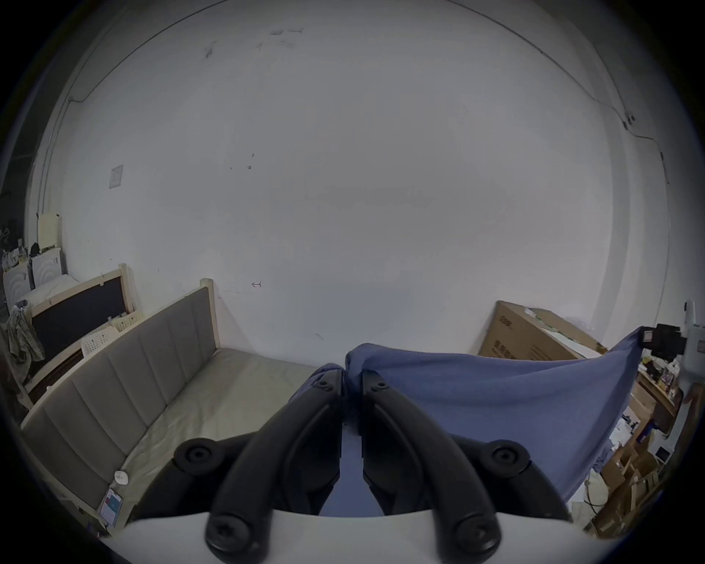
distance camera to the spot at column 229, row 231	853 mm
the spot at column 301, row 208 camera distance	833 mm
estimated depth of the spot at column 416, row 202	819 mm
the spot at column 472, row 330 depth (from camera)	998 mm
